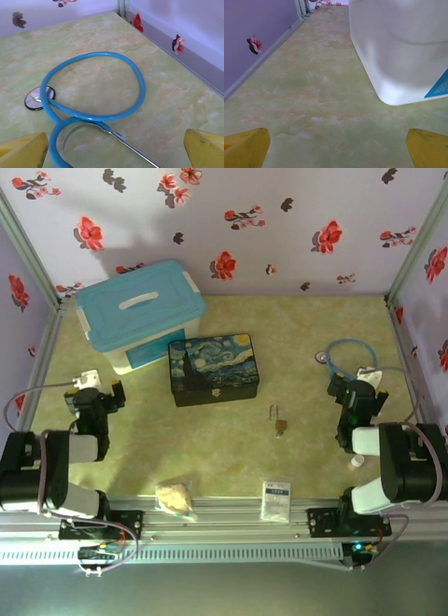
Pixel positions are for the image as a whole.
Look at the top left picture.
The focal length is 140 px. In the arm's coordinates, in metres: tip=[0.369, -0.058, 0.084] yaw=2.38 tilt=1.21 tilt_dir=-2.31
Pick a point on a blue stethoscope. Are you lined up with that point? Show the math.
Blue stethoscope: at (90, 116)
Where the gripper would land if lowered vertically: (118, 165)
Error right in the picture ≈ -0.033 m
Error up in the picture ≈ 0.050 m
Picture right, in the arm's axes = (cos(yaw), sin(yaw)) = (cos(2.38), sin(2.38)) = (-0.724, 0.690)
Picture up, in the arm's axes = (-sin(yaw), cos(yaw)) = (-0.690, -0.724)
Move = error right × picture right + error up × picture up = -0.033 × (-0.724, 0.690) + 0.050 × (-0.690, -0.724) = (-0.011, -0.059) m
Goal = tip + move = (0.369, -0.058) + (-0.011, -0.059) = (0.358, -0.117) m
Length of the move = √((-0.011)² + (-0.059)²) = 0.060 m
Lined up (within 0.02 m)? 0.060 ≥ 0.02, so no
